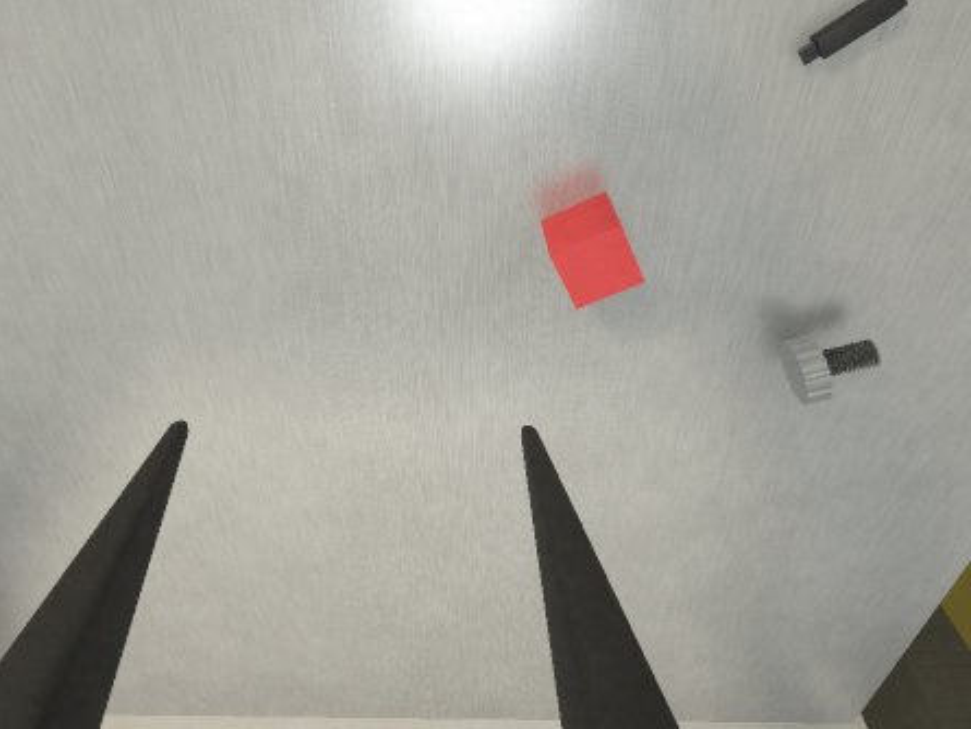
Which way, and how far, should the hand shift sideways to be centered on the bolt? Use a full sentence.
Answer: Lining my fingers up with the bolt takes a sideways move of 22.9 centimeters right.
how far is the plug in front of gripper along the direction its pointing
Use a full sentence.
Answer: The gripper's remaining advance to be level with the plug is 20.6 centimeters.
How far is the point at (644, 459) from the end effector fingertips? Use a full sentence.
Answer: The Euclidean distance from the gripper fingertips to the point at (644, 459) is 36.7 centimeters.
does the block fall within 40 centimeters of gripper tips
Return a boolean.
Answer: true
L/R offset to the plug from the tips? Use a full sentence.
Answer: Seen from the wrist camera, the plug is offset from the fingertips by 19.8 centimeters right.
Measure the gap from the fingertips to the point at (564, 79). Use a full sentence.
Answer: The point at (564, 79) lies roughly 23.1 centimeters from the fingertips.
For this image, determine the depth of the bolt. Use a full sentence.
Answer: The estimated depth of the bolt from the camera is 36.3 centimeters.
